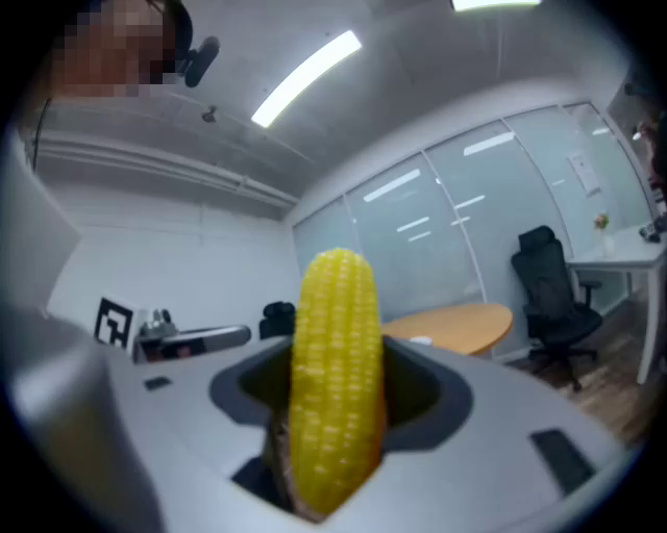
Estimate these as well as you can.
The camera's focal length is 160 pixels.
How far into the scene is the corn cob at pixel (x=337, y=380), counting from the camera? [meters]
0.08 m.
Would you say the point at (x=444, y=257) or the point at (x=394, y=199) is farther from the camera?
The point at (x=394, y=199).
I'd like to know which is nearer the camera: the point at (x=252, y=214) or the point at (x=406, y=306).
The point at (x=406, y=306).
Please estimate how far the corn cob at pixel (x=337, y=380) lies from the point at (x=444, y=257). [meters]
1.62 m.
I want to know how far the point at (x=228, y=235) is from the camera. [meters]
1.91 m.
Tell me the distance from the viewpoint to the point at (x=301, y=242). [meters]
2.46 m.
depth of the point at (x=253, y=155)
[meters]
2.03 m.
